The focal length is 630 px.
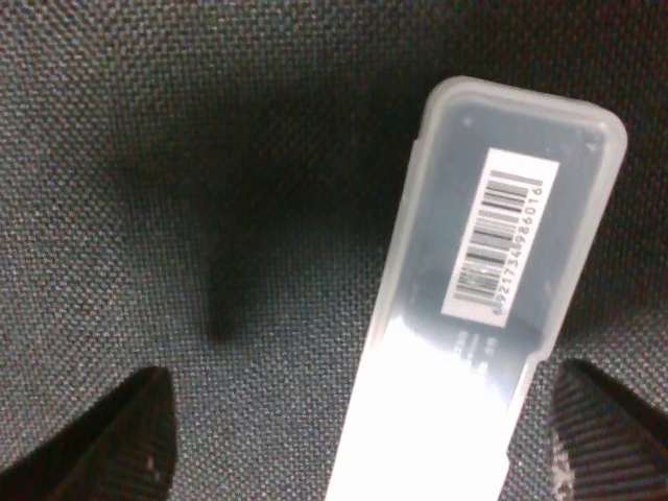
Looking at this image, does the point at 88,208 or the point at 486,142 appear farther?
the point at 88,208

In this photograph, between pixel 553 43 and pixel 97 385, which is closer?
pixel 553 43

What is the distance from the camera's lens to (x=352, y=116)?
0.129 m

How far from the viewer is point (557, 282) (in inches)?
4.92

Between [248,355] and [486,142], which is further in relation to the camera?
[248,355]

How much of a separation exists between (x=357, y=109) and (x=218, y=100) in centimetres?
2.8

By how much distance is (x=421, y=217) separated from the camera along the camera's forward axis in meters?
0.122

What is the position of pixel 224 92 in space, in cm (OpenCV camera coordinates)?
(-2.3, -3.3, 12.9)

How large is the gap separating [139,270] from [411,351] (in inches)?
2.49

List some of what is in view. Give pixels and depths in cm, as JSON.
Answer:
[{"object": "bar", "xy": [501, 262], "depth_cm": 12.4}]

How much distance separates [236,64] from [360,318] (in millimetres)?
61

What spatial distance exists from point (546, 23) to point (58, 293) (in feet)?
0.390

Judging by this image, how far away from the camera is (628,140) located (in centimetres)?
12.8

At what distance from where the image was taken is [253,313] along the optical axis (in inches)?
5.75

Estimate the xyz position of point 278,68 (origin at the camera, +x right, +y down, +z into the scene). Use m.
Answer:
(-0.012, -0.037, 0.127)

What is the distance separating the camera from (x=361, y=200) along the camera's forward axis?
136mm

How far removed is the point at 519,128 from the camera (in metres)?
0.116

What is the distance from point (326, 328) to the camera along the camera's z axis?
0.147 metres
